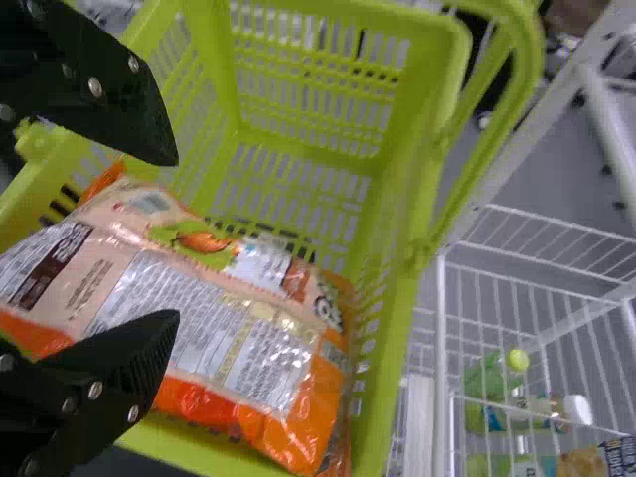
the spot at pixel <562, 237> depth from viewpoint - 154 centimetres
the orange-and-beige plastic snack bag at <218, 318> depth from viewpoint - 21 centimetres
the spot at pixel <58, 332> depth from viewpoint - 19 centimetres
the spot at pixel <157, 345> depth from viewpoint - 14 centimetres
the spot at pixel <425, 195> depth from viewpoint - 22 centimetres
the spot at pixel <244, 386> depth from viewpoint - 20 centimetres
the spot at pixel <379, 444> depth estimate - 19 centimetres
measured depth of the spot at pixel <46, 353> - 19 centimetres
